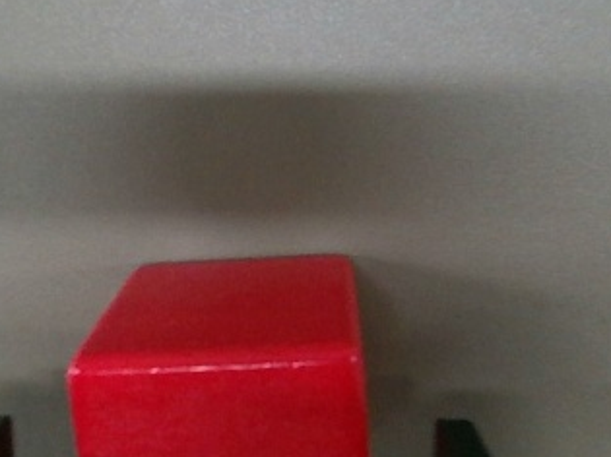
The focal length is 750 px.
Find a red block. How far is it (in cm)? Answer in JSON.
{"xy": [216, 384], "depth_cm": 12.3}
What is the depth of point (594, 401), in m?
0.169
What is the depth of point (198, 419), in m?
0.124
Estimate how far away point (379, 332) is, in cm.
16.9
